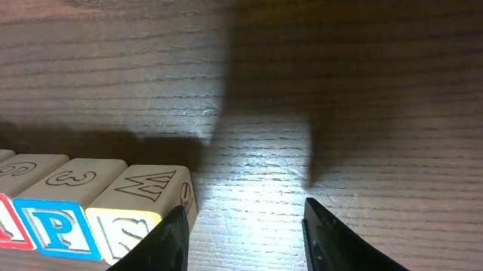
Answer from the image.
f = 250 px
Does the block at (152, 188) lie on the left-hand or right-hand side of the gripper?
That's left.
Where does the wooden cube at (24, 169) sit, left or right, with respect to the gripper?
Left, judging by the image.
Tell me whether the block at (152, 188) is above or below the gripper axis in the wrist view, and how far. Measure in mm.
Roughly 13 mm up.
